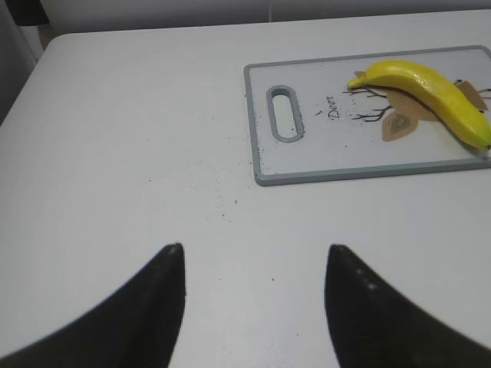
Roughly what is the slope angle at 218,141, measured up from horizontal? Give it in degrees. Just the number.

0

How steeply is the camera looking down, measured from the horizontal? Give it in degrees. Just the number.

52

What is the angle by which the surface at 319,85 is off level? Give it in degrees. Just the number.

0

